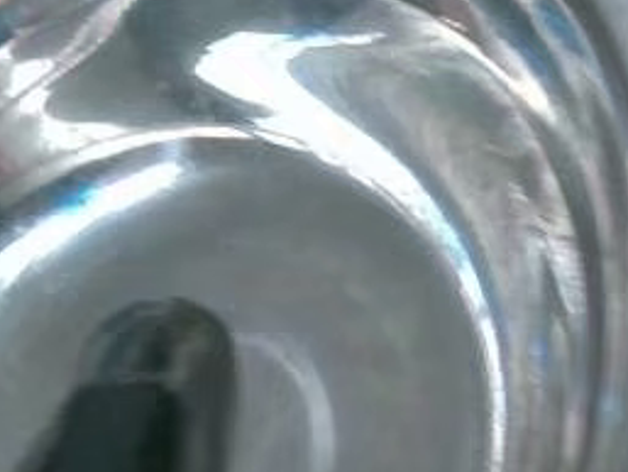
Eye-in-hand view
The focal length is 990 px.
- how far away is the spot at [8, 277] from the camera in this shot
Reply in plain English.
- Looks like 15.6 cm.
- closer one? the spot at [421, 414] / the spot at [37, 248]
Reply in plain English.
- The spot at [421, 414].
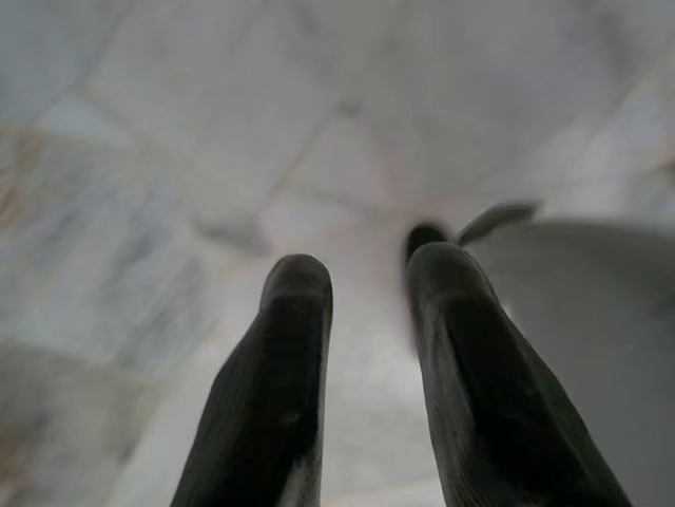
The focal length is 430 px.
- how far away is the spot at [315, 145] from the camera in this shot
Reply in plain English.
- Looks like 60.5 cm.
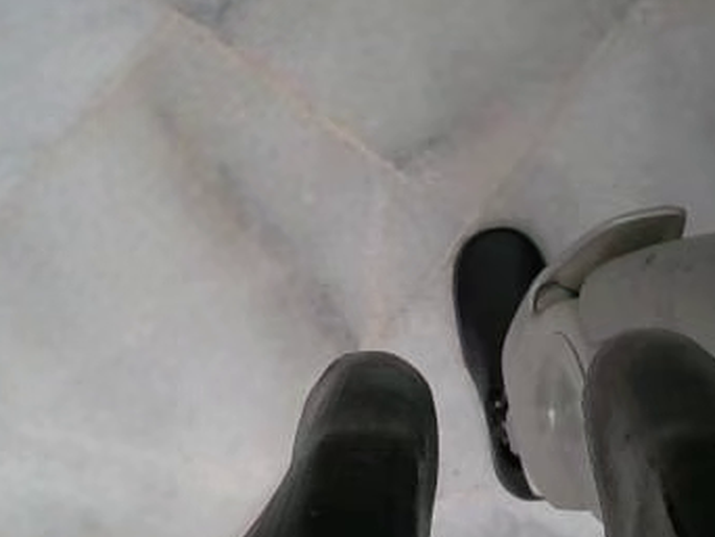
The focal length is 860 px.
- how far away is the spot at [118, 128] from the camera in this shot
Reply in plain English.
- Looks like 63.8 cm.
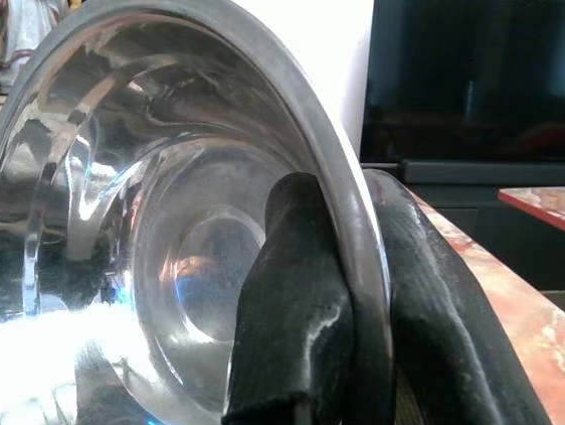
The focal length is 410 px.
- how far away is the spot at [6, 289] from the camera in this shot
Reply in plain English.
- Looks like 14.1 cm.
